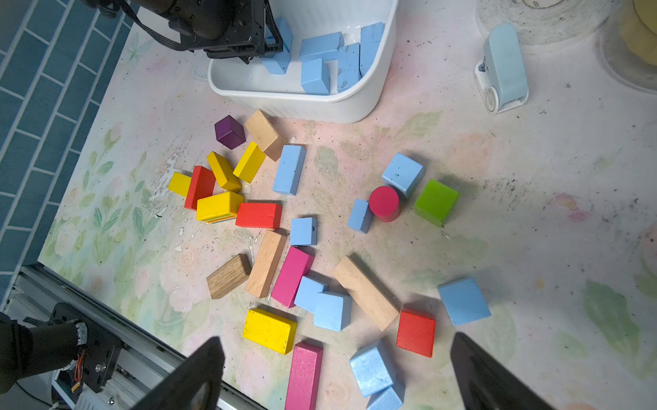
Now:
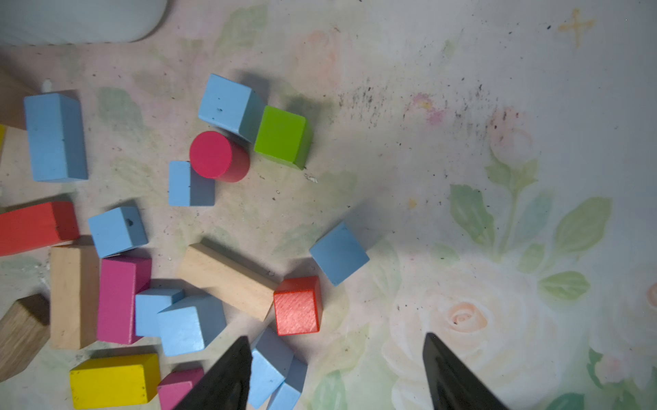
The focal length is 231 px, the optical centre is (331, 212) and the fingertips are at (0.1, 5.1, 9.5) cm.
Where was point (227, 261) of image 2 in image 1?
[367, 276]
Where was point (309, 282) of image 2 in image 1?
[428, 315]
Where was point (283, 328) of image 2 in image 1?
[401, 342]
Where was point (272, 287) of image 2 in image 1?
[396, 308]
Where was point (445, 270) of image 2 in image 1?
[567, 360]
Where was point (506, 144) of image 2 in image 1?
out of view
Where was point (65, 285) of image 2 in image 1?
[265, 254]
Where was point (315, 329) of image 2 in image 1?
[428, 354]
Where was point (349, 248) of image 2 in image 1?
[475, 300]
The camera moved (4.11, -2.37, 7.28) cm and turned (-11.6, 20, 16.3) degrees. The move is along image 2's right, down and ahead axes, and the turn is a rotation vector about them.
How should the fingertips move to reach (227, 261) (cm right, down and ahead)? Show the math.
Match in image 1: (367, 276)
Lens distortion: small
Without the rotation = (367, 276) rotated by (11.6, -20, -16.3) degrees = (296, 227)
Disparity in x = 296 - 227 = 69 px
Pixels from centre = 296 - 331 = -35 px
Depth = (focal length * move right - pixels from centre * move ahead) / disparity = (231 * 4.11 - (-35) * 7.28) / 69 = (949.41 - (-254.8)) / 69 = 1204.21 / 69 = 17.5 cm
Right of the camera ~ -7.8 cm
Down from the camera ~ 3.5 cm
From the fingertips = (right, down, depth) - fingertips = (-7.8, 3.5, 17.5) - (0.1, 5.1, 9.5) = (-7.9, -1.6, 8.0) cm
Between the fingers? no
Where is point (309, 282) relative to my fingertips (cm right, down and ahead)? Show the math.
Match in image 1: (428, 315)
Lens distortion: small
Without the rotation = (428, 315) rotated by (11.6, -20, -16.3) degrees = (355, 241)
Disparity in x = 355 - 309 = 46 px
Pixels from centre = 355 - 331 = 24 px
Depth = (focal length * move right - pixels from centre * move ahead) / disparity = (231 * 4.11 - 24 * 7.28) / 46 = (949.41 - 174.72) / 46 = 774.69 / 46 = 16.8 cm
Right of the camera ~ -1.6 cm
Down from the camera ~ 4.7 cm
From the fingertips = (right, down, depth) - fingertips = (-1.6, 4.7, 16.8) - (0.1, 5.1, 9.5) = (-1.7, -0.4, 7.3) cm
Between the fingers? no
